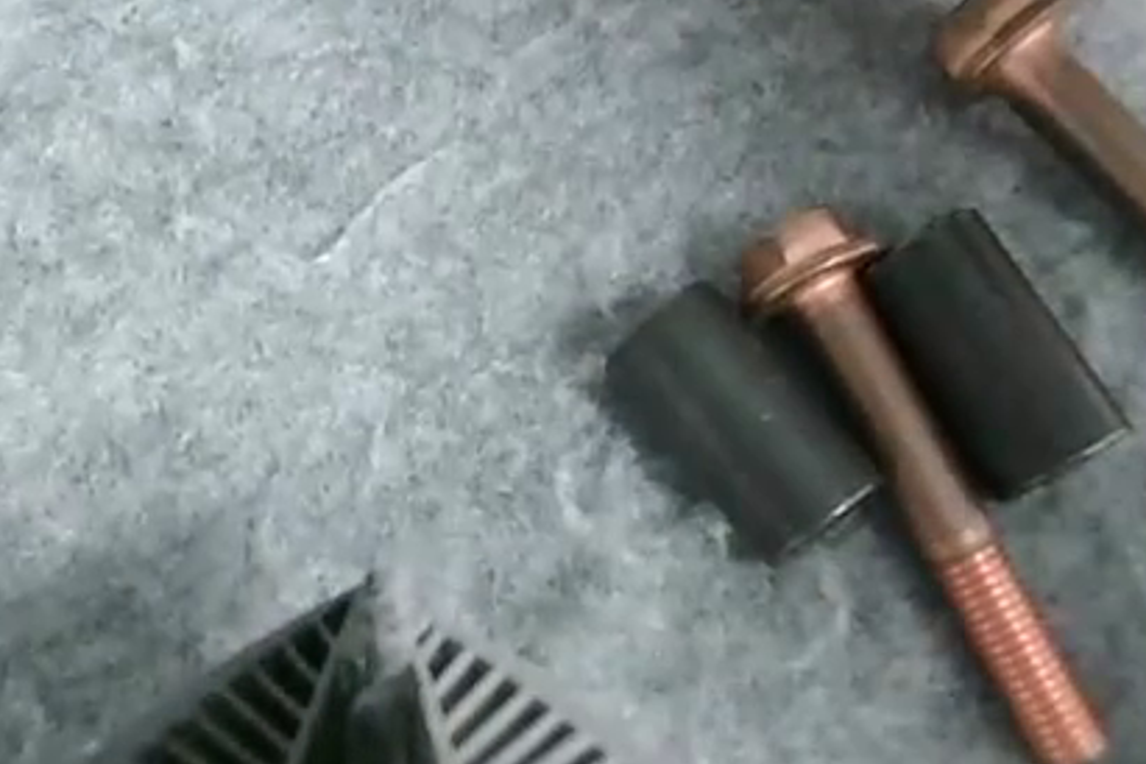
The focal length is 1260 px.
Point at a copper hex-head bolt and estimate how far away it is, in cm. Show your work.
Position in the image: (804, 263)
Opposite edges: (779, 224), (1103, 731)
Apparent span = sqrt((1103 - 779)^2 + (731 - 224)^2) = 602 px
Real span ≈ 7.0 cm
Distance = focal length * real span / apparent span = 1260 * 7.0 / 602 = 14.7 cm
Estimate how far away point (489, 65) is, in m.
0.181
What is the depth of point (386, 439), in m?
0.167
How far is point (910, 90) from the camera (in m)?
0.174
